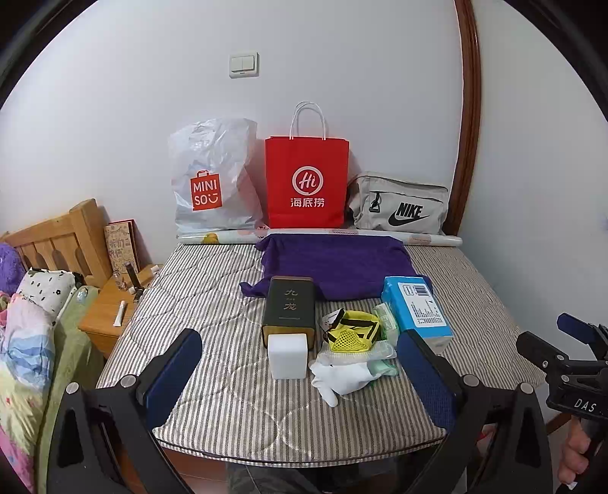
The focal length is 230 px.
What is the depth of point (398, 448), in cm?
22.2
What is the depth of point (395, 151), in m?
0.684
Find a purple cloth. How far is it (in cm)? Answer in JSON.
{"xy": [334, 263], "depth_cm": 55.8}
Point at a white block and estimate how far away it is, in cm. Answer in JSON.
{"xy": [288, 355], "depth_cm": 27.9}
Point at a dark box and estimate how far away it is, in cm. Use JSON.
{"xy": [291, 306], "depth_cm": 36.0}
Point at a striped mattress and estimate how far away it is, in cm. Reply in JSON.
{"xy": [213, 289], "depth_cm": 48.0}
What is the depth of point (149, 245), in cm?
80.4
